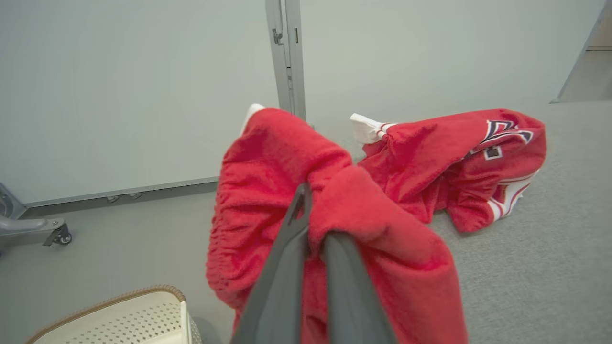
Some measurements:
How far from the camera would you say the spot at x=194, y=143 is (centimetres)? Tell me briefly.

The range from the camera to the spot at x=194, y=143 is 75.3 cm.

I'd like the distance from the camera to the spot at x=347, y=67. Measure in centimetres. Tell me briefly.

The depth of the spot at x=347, y=67 is 67.6 cm.

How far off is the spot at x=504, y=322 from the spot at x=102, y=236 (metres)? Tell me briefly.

Going straight from the spot at x=102, y=236 to the spot at x=504, y=322 covers 1.037 m.

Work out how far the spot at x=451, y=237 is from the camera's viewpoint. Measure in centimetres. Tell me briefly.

From the lens, the spot at x=451, y=237 is about 23.9 cm away.

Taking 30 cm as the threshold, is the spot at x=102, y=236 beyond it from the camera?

Yep.

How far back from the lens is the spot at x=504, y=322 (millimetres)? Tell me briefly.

The z-distance from the camera to the spot at x=504, y=322 is 178 mm.

